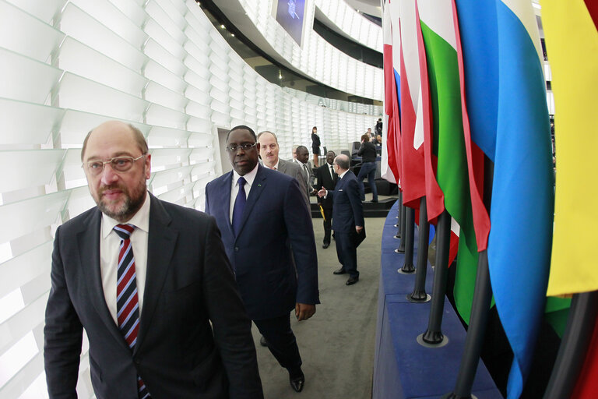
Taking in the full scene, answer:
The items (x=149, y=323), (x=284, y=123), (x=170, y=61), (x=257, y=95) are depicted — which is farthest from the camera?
(x=284, y=123)

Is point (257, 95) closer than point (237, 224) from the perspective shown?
No

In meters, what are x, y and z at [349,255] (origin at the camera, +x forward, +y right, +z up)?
(5.33, 0.83, -0.91)

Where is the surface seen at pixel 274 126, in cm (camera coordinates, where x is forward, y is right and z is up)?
(856, -65, 192)

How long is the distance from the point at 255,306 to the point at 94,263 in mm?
1348

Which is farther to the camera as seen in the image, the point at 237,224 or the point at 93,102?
the point at 237,224

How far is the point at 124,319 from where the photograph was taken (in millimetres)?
1325

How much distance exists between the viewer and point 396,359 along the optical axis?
1483mm

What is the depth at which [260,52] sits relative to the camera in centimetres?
1051

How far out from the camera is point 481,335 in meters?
1.10

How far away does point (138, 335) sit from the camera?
129 cm

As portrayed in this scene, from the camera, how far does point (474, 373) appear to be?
1.13m

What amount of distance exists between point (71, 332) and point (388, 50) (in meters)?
2.98

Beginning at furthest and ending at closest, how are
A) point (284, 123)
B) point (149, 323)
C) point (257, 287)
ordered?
1. point (284, 123)
2. point (257, 287)
3. point (149, 323)

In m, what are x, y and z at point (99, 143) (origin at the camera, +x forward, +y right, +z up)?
(1.29, -0.79, 0.22)

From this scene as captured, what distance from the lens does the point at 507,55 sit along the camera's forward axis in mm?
917

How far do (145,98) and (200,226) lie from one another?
5.72 feet

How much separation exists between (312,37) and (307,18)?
3515 mm

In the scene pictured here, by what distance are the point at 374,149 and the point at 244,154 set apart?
27.8ft

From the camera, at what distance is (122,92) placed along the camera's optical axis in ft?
7.30

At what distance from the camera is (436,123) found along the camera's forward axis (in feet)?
4.75

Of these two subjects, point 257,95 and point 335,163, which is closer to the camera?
point 335,163

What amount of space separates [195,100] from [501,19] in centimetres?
344
